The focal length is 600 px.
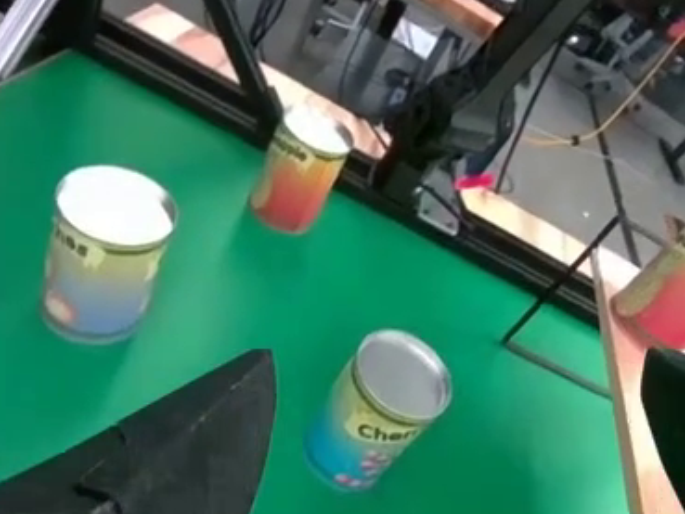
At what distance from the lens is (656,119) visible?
448.1 centimetres

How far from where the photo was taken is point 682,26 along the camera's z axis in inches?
164.22

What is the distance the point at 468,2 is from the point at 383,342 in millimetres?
1434

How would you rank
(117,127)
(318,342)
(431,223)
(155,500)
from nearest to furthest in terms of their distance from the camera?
1. (155,500)
2. (318,342)
3. (117,127)
4. (431,223)

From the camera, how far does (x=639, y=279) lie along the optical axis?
1.445ft

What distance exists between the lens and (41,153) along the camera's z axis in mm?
544

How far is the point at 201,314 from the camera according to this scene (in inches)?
19.07

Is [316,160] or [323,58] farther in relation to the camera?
[323,58]

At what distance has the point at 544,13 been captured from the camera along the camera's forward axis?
19.74 inches

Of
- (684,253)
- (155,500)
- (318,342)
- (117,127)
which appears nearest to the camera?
(155,500)

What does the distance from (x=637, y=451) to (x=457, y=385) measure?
211 mm

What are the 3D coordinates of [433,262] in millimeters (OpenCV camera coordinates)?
(103, 7, 672)

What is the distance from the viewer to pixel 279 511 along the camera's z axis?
0.390 m

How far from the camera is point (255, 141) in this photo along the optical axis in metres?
0.690

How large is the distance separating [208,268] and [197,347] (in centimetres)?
8.8

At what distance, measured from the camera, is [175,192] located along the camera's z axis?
577 millimetres

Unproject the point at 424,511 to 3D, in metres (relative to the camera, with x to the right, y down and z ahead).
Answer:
(0.060, 0.187, 0.431)

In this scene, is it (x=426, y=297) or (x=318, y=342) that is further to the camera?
(x=426, y=297)

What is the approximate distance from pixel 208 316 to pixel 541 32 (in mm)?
365

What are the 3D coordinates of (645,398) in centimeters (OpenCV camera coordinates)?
(5.4, 2.5, 10.2)

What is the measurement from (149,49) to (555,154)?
301.9 cm

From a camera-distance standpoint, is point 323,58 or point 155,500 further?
point 323,58

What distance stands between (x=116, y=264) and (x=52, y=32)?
1.349ft
